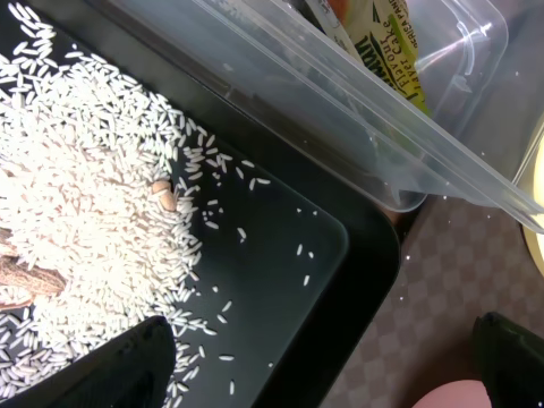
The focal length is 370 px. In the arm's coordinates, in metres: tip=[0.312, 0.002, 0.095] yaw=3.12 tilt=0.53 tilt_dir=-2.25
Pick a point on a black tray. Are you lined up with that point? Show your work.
Black tray: at (312, 330)
Going straight down, the gripper lands at: (252, 259)
Gap right in the picture ~ 0.032 m
Gap up in the picture ~ -0.040 m
Picture right, in the arm's axes = (cos(yaw), sin(yaw)) = (cos(3.12), sin(3.12)) = (-1.000, 0.022)
Picture up, in the arm's axes = (-sin(yaw), cos(yaw)) = (-0.022, -1.000)
Move = gap right * picture right + gap up * picture up = 0.032 * (-1.000, 0.022) + (-0.040) * (-0.022, -1.000) = (-0.031, 0.041) m
Goal = tip + move = (0.312, 0.002) + (-0.031, 0.041) = (0.281, 0.043) m
Length of the move = sqrt((-0.031)**2 + 0.041**2) = 0.051 m
Lined up (within 0.02 m)? 0.051 >= 0.02, so no
